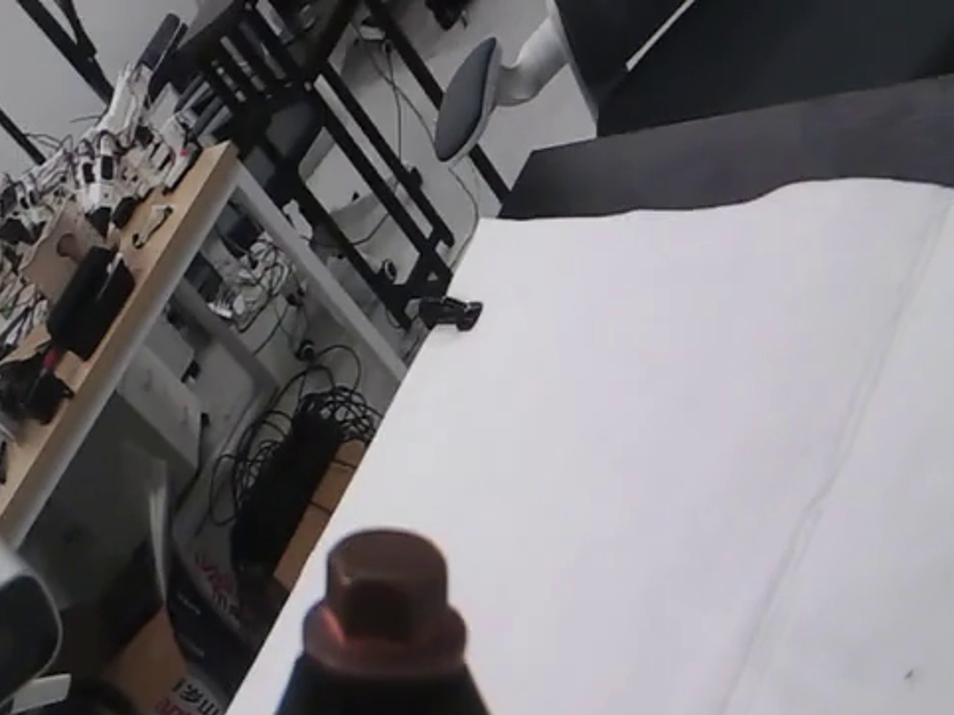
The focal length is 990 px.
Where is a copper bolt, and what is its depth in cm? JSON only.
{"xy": [382, 623], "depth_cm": 10.2}
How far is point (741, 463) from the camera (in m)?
0.499
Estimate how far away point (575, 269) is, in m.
0.696
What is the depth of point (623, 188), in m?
0.723
